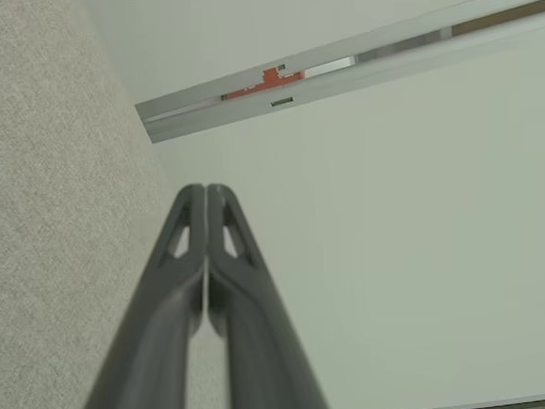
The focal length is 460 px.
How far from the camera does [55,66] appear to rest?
284 mm

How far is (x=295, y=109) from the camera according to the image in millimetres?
755

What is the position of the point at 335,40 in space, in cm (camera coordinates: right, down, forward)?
(9.3, -24.6, 69.8)

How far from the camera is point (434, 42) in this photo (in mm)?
709

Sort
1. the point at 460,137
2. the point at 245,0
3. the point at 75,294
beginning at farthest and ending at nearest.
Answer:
the point at 460,137 → the point at 245,0 → the point at 75,294

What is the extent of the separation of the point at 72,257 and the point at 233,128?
0.538 m

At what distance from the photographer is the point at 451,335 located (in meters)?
1.076

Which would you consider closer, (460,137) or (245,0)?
(245,0)

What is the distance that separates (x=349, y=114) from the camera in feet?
2.514

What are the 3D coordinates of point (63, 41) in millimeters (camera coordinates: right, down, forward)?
(-148, -117, 302)

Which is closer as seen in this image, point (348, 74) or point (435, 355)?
point (348, 74)

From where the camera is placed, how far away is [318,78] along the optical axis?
0.730 metres

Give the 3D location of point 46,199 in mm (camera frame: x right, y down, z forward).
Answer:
(-127, -2, 243)

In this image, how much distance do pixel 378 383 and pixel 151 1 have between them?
98.9 cm

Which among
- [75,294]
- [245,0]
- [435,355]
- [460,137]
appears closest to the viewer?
[75,294]

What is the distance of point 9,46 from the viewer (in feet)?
0.778

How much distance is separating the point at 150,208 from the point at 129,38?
0.411m

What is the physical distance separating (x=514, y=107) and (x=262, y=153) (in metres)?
0.395

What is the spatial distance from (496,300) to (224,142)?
2.109ft

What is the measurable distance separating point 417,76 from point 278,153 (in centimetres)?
24.5

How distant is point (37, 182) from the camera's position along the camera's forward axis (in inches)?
9.41

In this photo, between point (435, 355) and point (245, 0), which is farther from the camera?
point (435, 355)

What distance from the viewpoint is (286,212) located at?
87.3 cm
